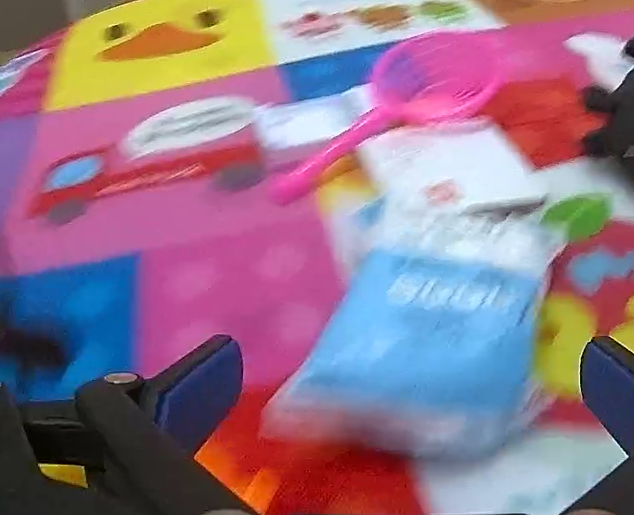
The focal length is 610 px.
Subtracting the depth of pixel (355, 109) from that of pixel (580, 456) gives -6.7 inches.
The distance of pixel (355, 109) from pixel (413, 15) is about 8.3 inches.
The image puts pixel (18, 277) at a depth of 12.0 inches.
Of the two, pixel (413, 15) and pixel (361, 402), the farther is pixel (413, 15).
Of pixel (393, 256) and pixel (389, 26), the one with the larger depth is pixel (389, 26).
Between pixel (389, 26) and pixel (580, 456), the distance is 16.1 inches.
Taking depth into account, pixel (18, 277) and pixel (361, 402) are 8.6 inches apart.
